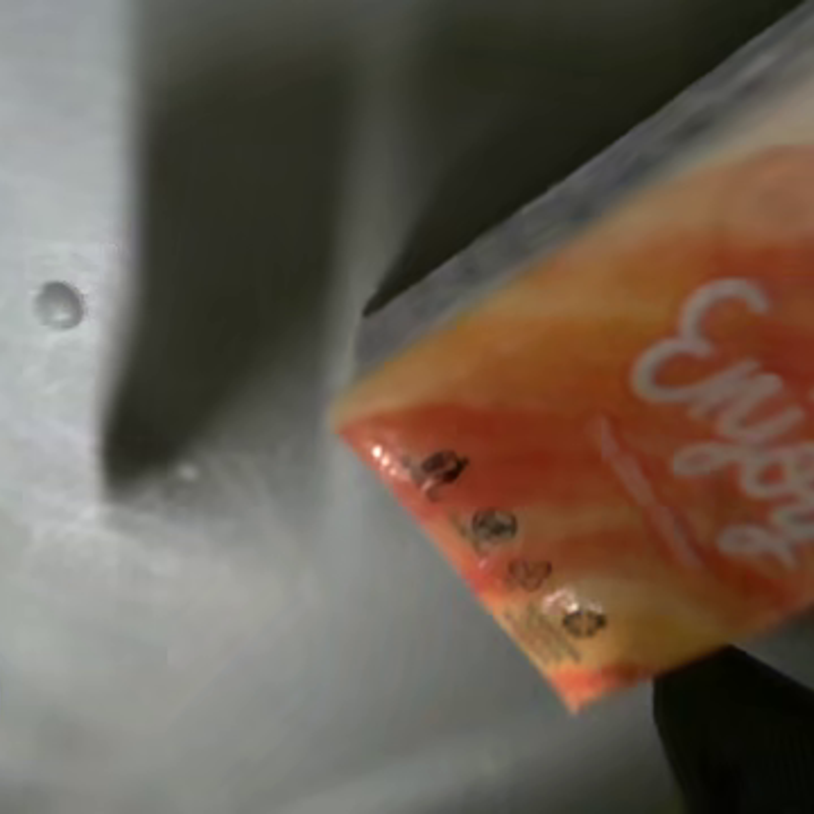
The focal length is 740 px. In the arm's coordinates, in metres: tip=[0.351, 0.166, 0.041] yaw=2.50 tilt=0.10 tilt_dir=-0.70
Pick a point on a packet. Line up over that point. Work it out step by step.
Packet: pixel (706, 428)
Where the gripper would land: (322, 569)
Offset right in the picture ~ 0.039 m
Offset up in the picture ~ 0.040 m
Picture right, in the arm's axes = (cos(yaw), sin(yaw)) = (cos(2.50), sin(2.50)) = (-0.801, 0.598)
Picture up, in the arm's axes = (-sin(yaw), cos(yaw)) = (-0.598, -0.801)
Move = offset right * picture right + offset up * picture up = 0.039 * (-0.801, 0.598) + 0.040 * (-0.598, -0.801) = (-0.055, -0.009) m
New position = tip + move = (0.351, 0.166) + (-0.055, -0.009) = (0.296, 0.157) m
Distance to move = sqrt((-0.055)**2 + (-0.009)**2) = 0.056 m
Lined up to begin with (within 0.02 m)? 0.056 >= 0.02, so no
